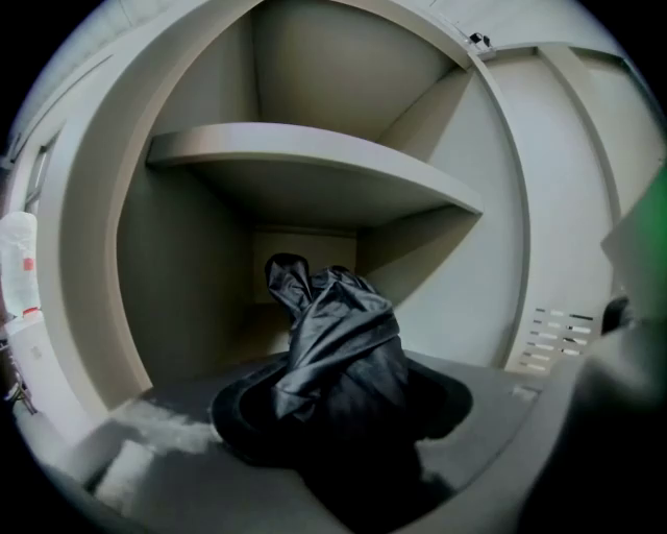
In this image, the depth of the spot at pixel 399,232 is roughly 11 inches.
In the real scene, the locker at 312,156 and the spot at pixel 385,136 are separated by 14 inches, point to point.
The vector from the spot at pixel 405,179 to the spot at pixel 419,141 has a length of 9 inches.
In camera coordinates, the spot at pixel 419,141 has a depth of 8 inches.
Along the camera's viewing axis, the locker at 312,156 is 3 inches out.
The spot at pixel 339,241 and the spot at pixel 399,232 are 7 inches apart.
